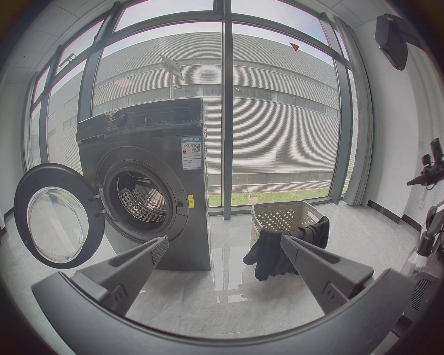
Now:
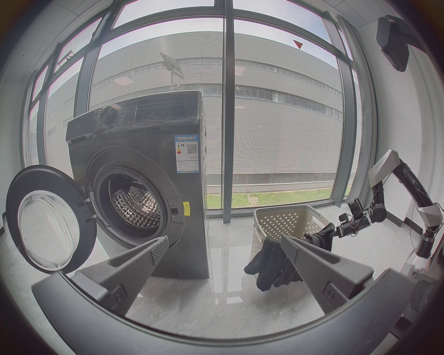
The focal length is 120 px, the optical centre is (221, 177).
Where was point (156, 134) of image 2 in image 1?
[164, 135]
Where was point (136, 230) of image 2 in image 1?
[142, 224]
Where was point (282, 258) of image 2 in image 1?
[277, 247]
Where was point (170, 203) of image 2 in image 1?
[176, 196]
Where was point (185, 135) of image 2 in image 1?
[190, 136]
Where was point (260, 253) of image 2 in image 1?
[257, 243]
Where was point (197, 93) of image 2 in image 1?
[200, 100]
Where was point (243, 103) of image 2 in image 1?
[242, 104]
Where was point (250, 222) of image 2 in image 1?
[249, 218]
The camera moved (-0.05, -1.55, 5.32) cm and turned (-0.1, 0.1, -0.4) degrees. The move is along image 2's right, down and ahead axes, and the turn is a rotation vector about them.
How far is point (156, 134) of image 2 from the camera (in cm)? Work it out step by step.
Same point in image 1: (164, 135)
Lens distortion: too large to triangulate
Depth by eye: about 30.1 cm
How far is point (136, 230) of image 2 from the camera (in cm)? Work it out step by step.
Same point in image 1: (142, 224)
Lens distortion: too large to triangulate
Depth by eye: about 46.0 cm
